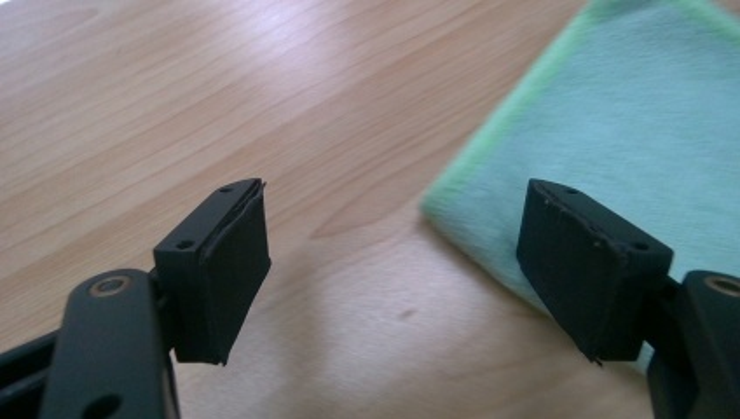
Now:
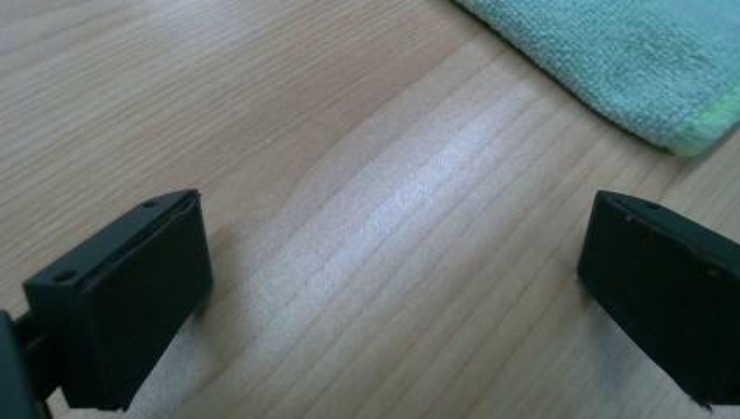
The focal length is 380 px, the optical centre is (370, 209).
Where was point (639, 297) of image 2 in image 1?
on the gripper
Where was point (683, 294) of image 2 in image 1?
on the gripper
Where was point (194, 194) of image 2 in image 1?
on the gripper
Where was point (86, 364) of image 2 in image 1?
on the gripper
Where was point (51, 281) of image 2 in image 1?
on the gripper
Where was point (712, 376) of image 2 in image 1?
on the gripper
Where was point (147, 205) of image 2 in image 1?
on the gripper
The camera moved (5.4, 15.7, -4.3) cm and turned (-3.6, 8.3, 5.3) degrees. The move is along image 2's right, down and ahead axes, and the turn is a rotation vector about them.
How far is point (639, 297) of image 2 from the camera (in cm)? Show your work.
Same point in image 1: it moves with the camera, so can't triangulate
Depth by eye: about 7.1 cm
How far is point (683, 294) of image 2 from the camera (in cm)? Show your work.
Same point in image 1: it moves with the camera, so can't triangulate
Depth by eye: about 6.3 cm
